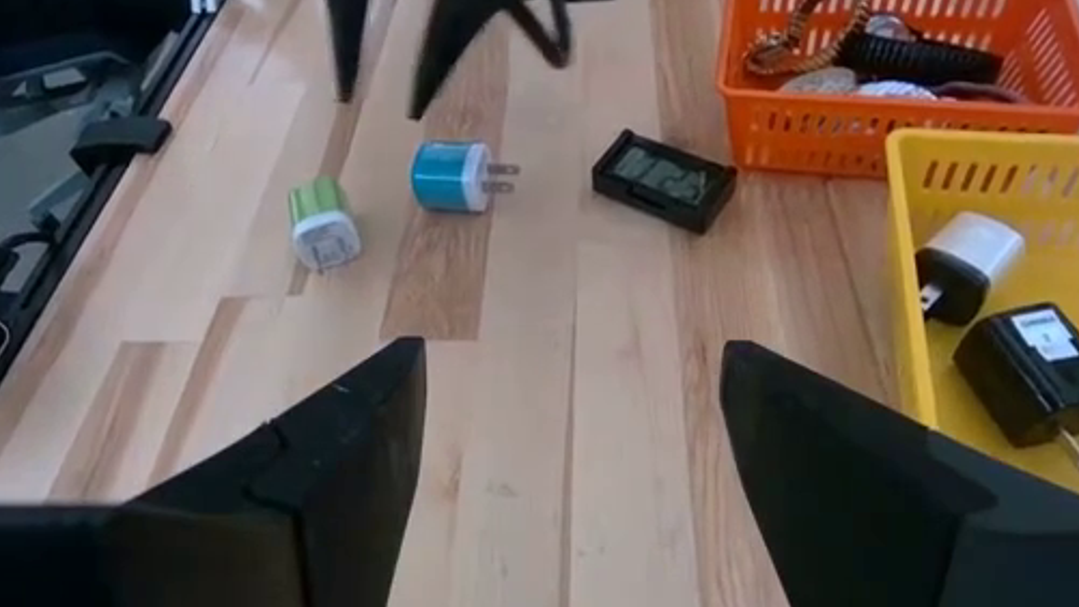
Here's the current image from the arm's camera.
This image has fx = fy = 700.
Would the centre of the photo get closer to the black plug adapter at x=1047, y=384 if the black plug adapter were nudged slightly leftward? -> yes
Which side of the image, left or right, is farther from the black plug adapter? -> left
